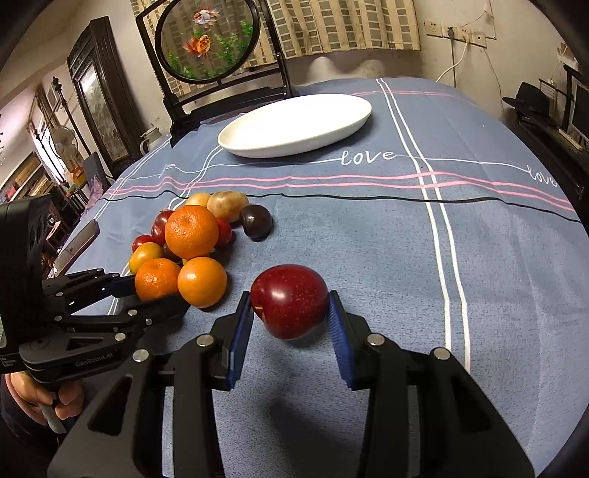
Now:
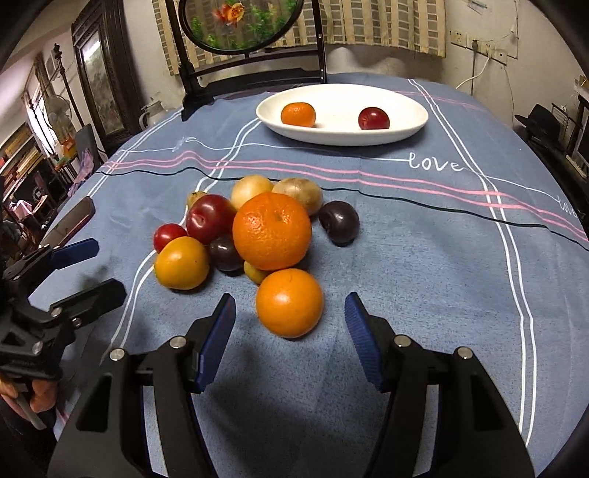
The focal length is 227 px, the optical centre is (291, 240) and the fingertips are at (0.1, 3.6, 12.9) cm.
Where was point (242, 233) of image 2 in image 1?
[166, 233]
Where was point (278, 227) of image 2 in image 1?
[186, 227]
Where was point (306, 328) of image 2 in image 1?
[206, 299]
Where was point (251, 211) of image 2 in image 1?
[171, 219]
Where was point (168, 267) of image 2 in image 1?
[136, 263]
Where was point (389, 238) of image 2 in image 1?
[297, 230]
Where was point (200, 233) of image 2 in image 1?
[158, 239]
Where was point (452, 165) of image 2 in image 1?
[384, 154]
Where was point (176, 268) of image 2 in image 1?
[140, 263]
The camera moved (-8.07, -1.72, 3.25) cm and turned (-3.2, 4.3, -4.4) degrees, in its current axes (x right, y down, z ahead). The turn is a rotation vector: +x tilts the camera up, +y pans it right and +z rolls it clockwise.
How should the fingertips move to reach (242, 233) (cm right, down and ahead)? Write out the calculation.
Same point in image 1: (166, 233)
Lens distortion: too large to triangulate
Depth ≈ 11.6 cm
Right of the camera = (x − centre x) × depth / focal length = (242 − 291) × 11.6 / 227 = -2.5 cm
Down from the camera = (y − centre y) × depth / focal length = (233 − 240) × 11.6 / 227 = -0.4 cm
From the fingertips = (right, down, depth) − fingertips = (-2.5, -0.4, 11.6) − (0.1, 3.6, 12.9) = (-2.6, -4.0, -1.3) cm
Between the fingers? no
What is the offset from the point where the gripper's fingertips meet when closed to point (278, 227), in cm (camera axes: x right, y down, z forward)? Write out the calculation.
Same point in image 1: (186, 227)
Lens distortion: too large to triangulate
Depth ≈ 11.4 cm
Right of the camera = (x − centre x) × depth / focal length = (278 − 291) × 11.4 / 227 = -0.7 cm
Down from the camera = (y − centre y) × depth / focal length = (227 − 240) × 11.4 / 227 = -0.7 cm
From the fingertips = (right, down, depth) − fingertips = (-0.7, -0.7, 11.4) − (0.1, 3.6, 12.9) = (-0.8, -4.3, -1.5) cm
Between the fingers? no
